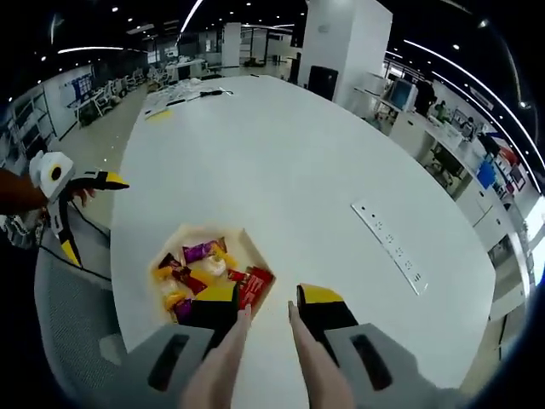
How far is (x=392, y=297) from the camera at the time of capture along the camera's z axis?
10.37 inches

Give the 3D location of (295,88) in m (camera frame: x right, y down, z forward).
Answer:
(0.187, -0.897, 1.142)

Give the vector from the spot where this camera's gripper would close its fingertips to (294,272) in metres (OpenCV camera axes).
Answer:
(0.030, 0.058, 0.169)

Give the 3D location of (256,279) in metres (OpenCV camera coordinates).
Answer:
(-0.020, 0.109, 0.255)

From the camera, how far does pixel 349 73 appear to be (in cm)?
192.4

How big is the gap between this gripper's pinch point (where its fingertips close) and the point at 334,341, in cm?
7.6

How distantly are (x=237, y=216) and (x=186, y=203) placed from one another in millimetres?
121

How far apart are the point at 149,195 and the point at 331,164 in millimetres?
515

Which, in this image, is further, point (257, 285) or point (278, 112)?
point (278, 112)

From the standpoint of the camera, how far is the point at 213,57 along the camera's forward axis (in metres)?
4.132

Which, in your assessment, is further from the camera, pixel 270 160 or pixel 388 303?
pixel 270 160

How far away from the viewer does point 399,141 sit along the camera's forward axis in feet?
5.487

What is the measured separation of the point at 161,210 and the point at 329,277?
37.2 centimetres

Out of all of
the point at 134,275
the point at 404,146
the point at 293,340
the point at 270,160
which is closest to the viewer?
the point at 293,340

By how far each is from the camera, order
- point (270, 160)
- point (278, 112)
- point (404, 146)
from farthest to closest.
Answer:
point (404, 146), point (278, 112), point (270, 160)

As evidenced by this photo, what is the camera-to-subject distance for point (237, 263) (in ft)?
0.940

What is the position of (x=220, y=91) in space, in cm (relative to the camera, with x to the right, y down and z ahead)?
(-30.6, -70.2, 90.6)

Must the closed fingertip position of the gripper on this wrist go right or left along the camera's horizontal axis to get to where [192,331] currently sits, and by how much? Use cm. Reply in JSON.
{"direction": "left", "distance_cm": 4.2}

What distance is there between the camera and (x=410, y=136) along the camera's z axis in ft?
4.968

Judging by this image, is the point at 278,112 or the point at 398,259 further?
the point at 278,112

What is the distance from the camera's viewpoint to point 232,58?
4.382m

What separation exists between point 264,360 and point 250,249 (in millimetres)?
189

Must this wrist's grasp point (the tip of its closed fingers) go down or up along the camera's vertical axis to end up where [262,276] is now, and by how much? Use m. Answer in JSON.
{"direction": "down", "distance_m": 0.050}

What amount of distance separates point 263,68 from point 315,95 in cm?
535.6

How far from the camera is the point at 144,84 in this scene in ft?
13.958

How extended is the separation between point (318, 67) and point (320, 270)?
9.047 feet

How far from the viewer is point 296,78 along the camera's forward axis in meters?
2.754
